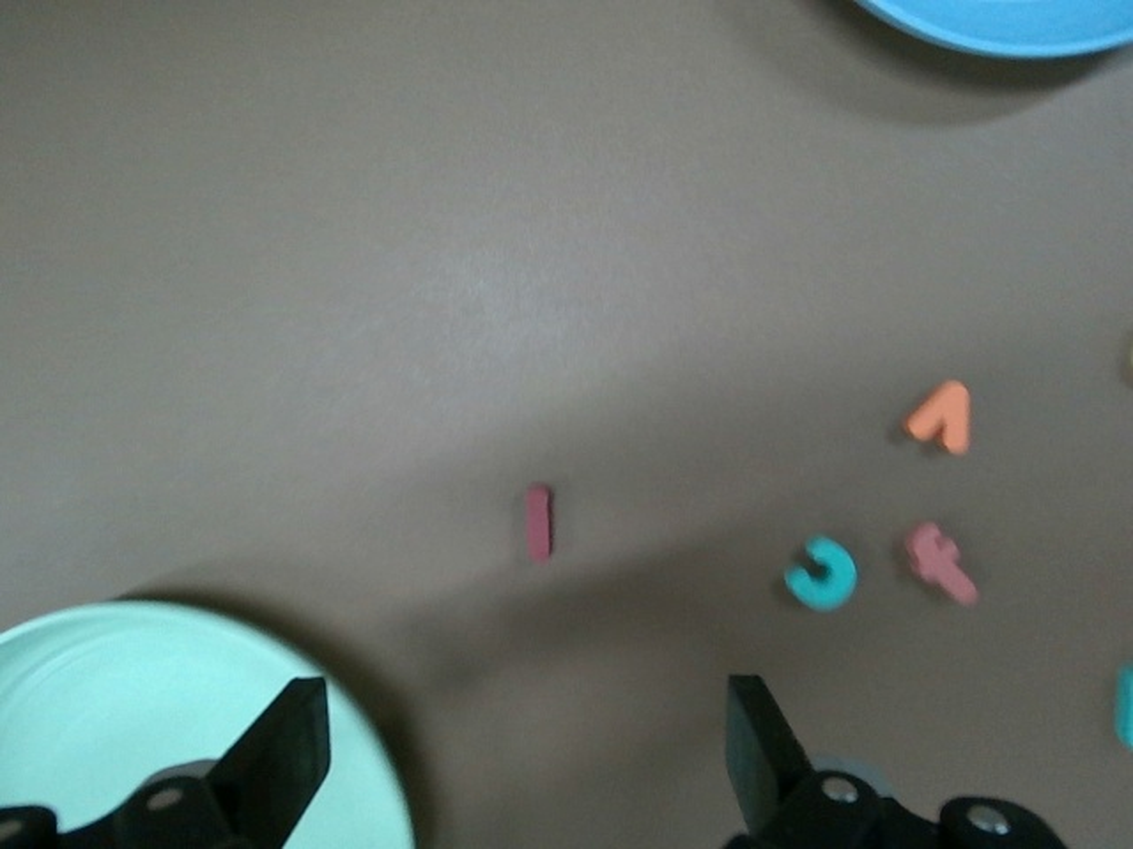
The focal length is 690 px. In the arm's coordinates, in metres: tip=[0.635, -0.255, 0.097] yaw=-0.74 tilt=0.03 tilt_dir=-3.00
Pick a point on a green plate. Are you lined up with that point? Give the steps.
Green plate: pixel (119, 690)
Where the gripper would land: (550, 564)
Error right in the image ≈ -0.167 m
Error up in the image ≈ -0.044 m
Image right, in the arm's axes = (cos(yaw), sin(yaw)) = (cos(-0.74), sin(-0.74)) = (0.738, -0.674)
Image up, in the arm's axes = (-sin(yaw), cos(yaw)) = (0.674, 0.738)
Move = error right · image right + error up · image up = -0.167 · (0.738, -0.674) + (-0.044) · (0.674, 0.738) = (-0.153, 0.080) m
Target = tip + move = (0.635, -0.255) + (-0.153, 0.080) = (0.482, -0.175) m
Distance to move = √((-0.153)² + 0.080²) = 0.173 m
Lined up (within 0.02 m)? 0.173 ≥ 0.02, so no
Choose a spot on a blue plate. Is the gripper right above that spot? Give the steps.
Blue plate: pixel (994, 27)
Where the gripper would land: (550, 564)
Error right in the image ≈ 0.162 m
Error up in the image ≈ 0.192 m
Image right, in the arm's axes = (cos(yaw), sin(yaw)) = (cos(-0.74), sin(-0.74)) = (0.738, -0.674)
Image up, in the arm's axes = (-sin(yaw), cos(yaw)) = (0.674, 0.738)
Move = error right · image right + error up · image up = 0.162 · (0.738, -0.674) + 0.192 · (0.674, 0.738) = (0.249, 0.033) m
Target = tip + move = (0.635, -0.255) + (0.249, 0.033) = (0.884, -0.222) m
Distance to move = √(0.249² + 0.033²) = 0.251 m
Lined up (within 0.02 m)? 0.251 ≥ 0.02, so no
